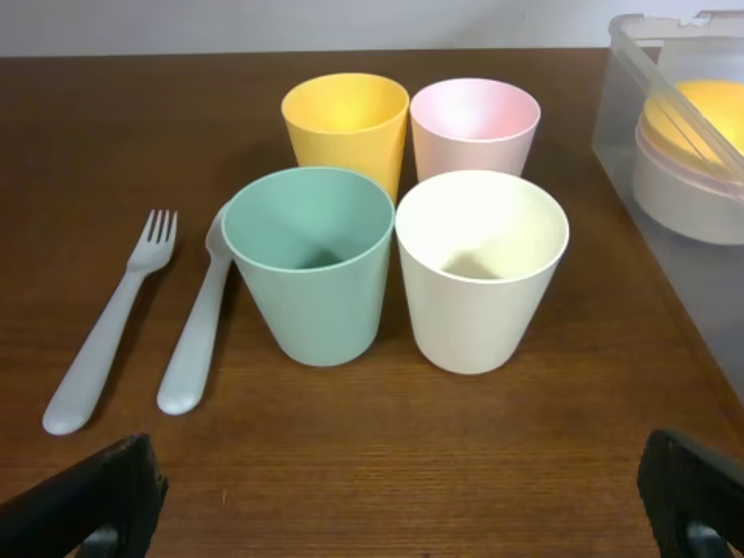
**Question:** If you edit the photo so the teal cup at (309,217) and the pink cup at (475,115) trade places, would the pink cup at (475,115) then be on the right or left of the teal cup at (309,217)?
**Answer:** Left

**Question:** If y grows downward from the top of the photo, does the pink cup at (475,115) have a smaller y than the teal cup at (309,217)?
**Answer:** Yes

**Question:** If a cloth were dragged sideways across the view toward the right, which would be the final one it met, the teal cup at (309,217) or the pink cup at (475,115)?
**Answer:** The pink cup

